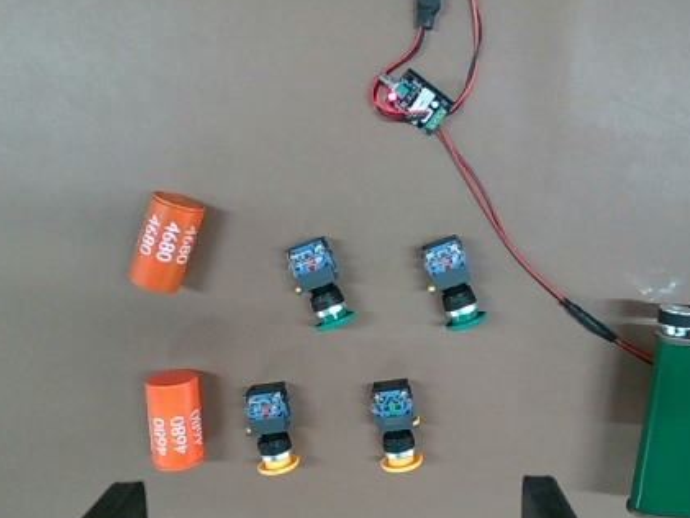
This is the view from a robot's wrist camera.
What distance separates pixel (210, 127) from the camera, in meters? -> From the lens, pixel (210, 127) is about 0.565 m away.
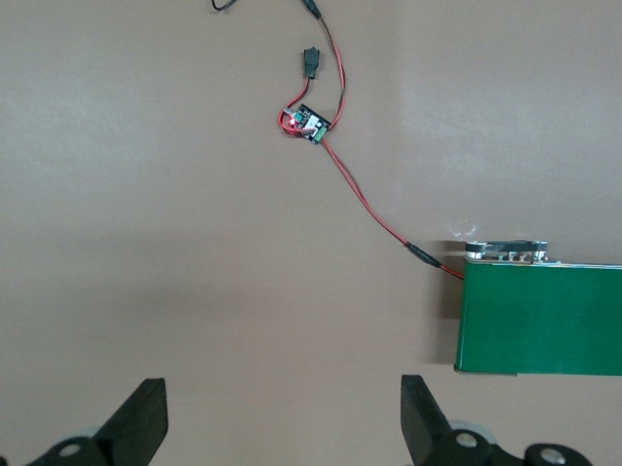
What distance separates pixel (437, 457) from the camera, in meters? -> From the lens, pixel (437, 457) is about 0.099 m away.
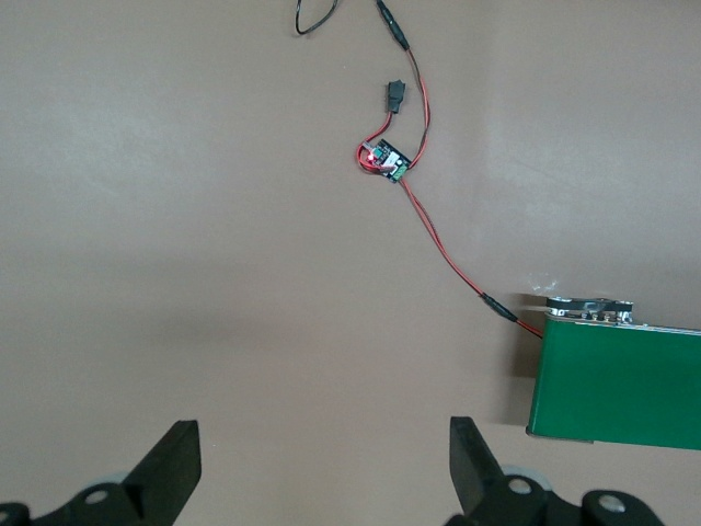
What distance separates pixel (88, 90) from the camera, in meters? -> From the lens, pixel (88, 90) is about 0.539 m away.
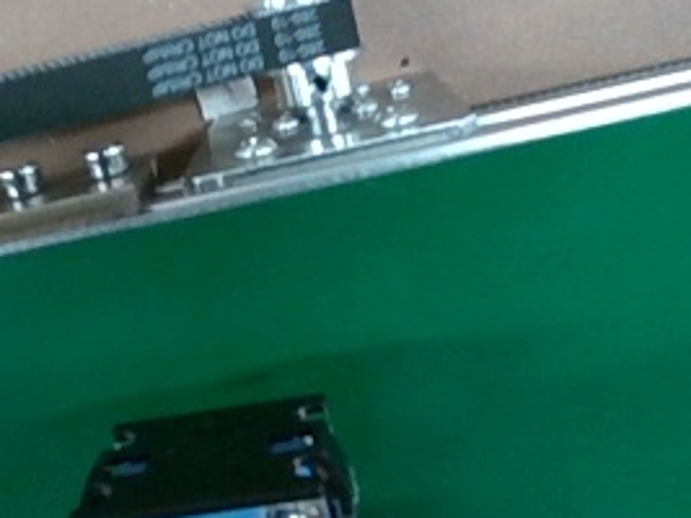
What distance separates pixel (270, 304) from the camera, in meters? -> From the lens, pixel (270, 304) is about 0.168 m away.
